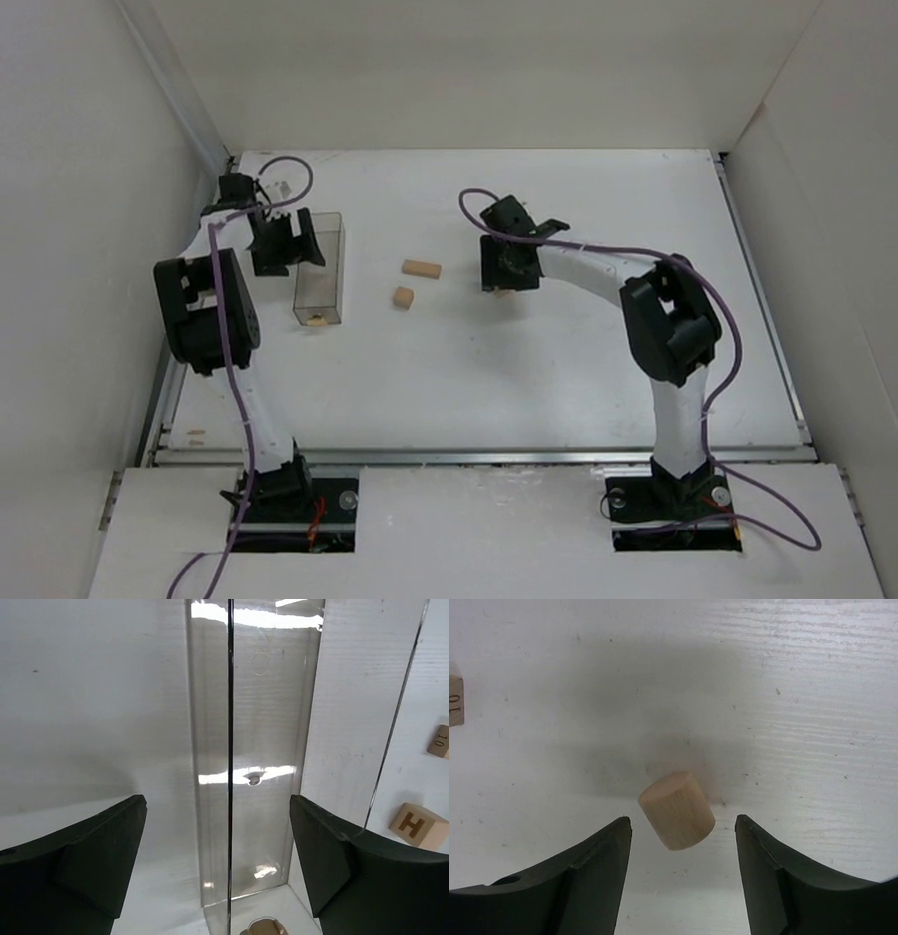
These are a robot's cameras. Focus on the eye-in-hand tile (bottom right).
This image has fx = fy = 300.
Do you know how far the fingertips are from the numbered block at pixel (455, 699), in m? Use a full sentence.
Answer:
The gap between the jaw tips and the numbered block at pixel (455, 699) is about 0.130 m.
